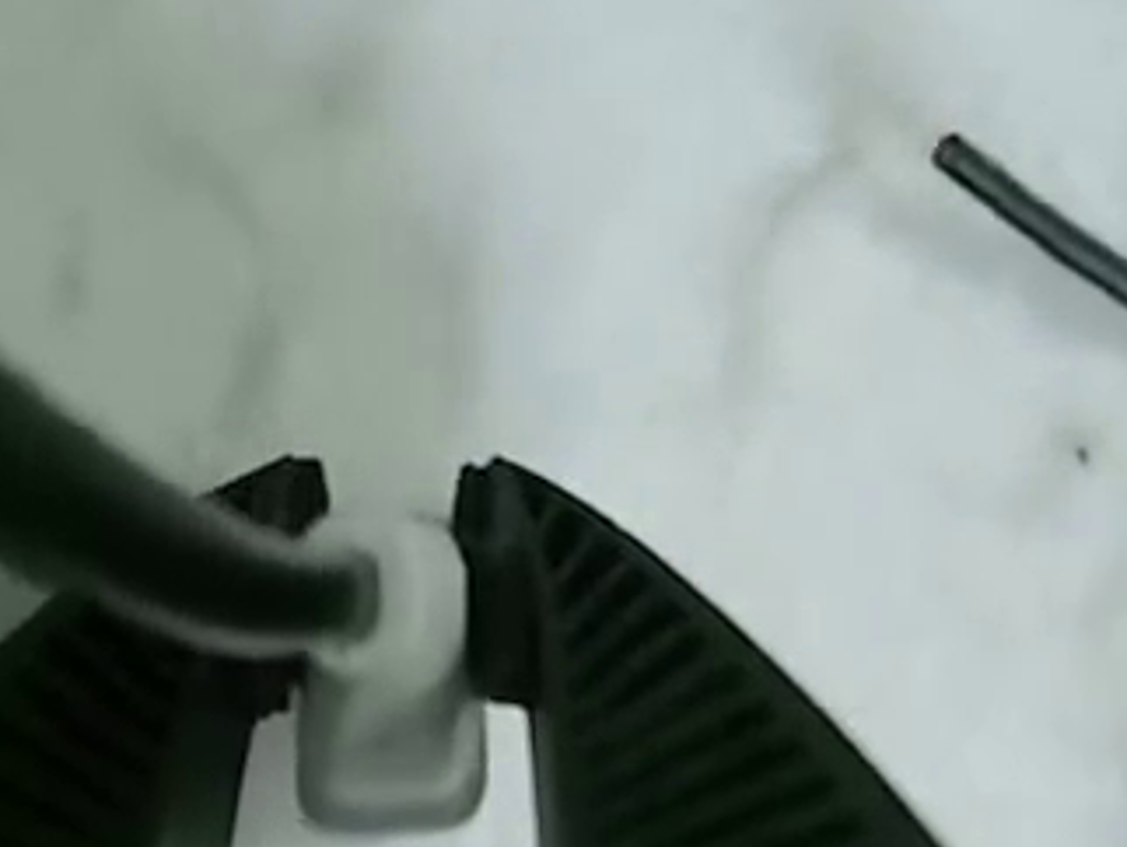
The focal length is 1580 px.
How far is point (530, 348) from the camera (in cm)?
16.0
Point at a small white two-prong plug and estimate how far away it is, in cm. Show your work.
Location: (386, 736)
Opposite edges: (309, 672), (467, 672)
Size in the image = 467 - 309 = 158 px
Real size ≈ 1.2 cm
Depth = focal length × real size / size in the image = 1580 × 1.2 / 158 = 12.0 cm
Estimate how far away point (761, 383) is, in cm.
16.0
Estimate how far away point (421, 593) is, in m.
0.12
